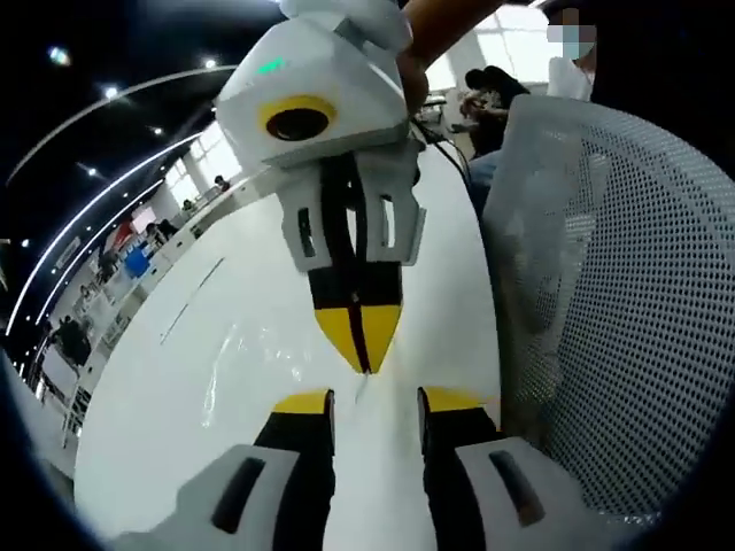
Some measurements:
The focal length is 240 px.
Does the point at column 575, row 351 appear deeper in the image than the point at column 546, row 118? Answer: no
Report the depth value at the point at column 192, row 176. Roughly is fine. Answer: 436 cm
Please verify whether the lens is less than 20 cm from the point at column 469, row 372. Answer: yes
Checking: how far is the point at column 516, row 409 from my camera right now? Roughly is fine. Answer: 13 cm
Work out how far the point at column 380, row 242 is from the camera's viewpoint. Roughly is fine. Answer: 13 cm
